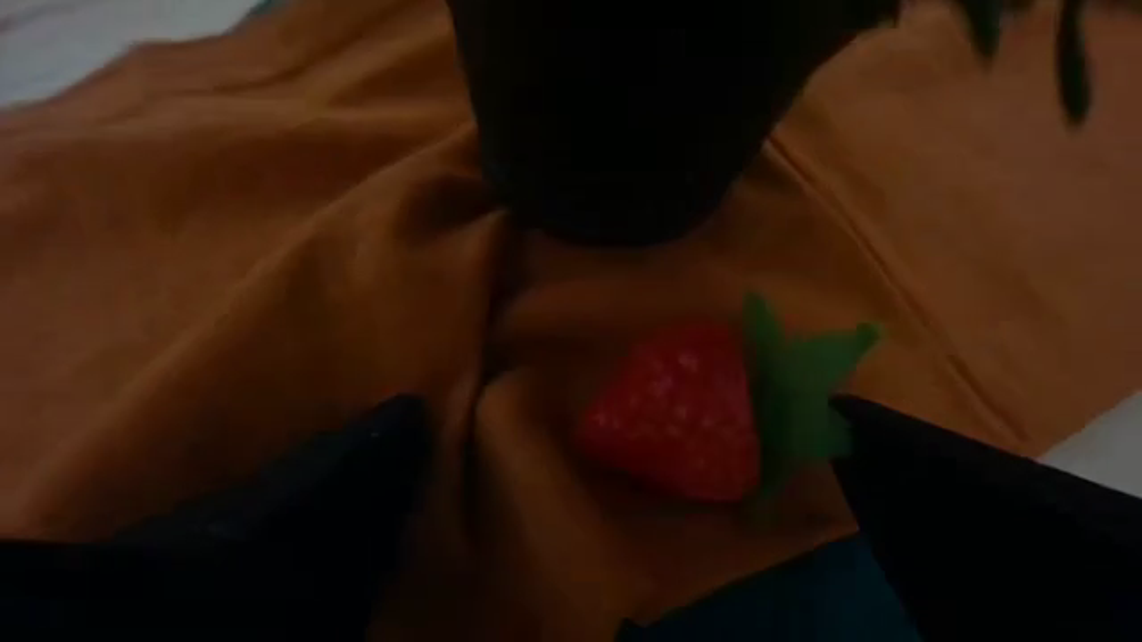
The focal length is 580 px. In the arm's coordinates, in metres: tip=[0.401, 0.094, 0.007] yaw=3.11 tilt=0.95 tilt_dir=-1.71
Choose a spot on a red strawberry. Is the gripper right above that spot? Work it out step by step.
Red strawberry: at (687, 409)
Spot straight below the gripper: (628, 427)
Offset right in the picture ≈ 0.007 m
Offset up in the picture ≈ -0.003 m
Picture right, in the arm's axes = (cos(yaw), sin(yaw)) = (cos(3.11), sin(3.11)) = (-1.000, 0.032)
Picture up, in the arm's axes = (-sin(yaw), cos(yaw)) = (-0.032, -1.000)
Move = offset right × picture right + offset up × picture up = 0.007 × (-1.000, 0.032) + (-0.003) × (-0.032, -1.000) = (-0.007, 0.003) m
Target = tip + move = (0.401, 0.094) + (-0.007, 0.003) = (0.394, 0.097) m
Length of the move = √((-0.007)² + 0.003²) = 0.008 m
Lined up (within 0.02 m)? 0.008 < 0.02, so yes
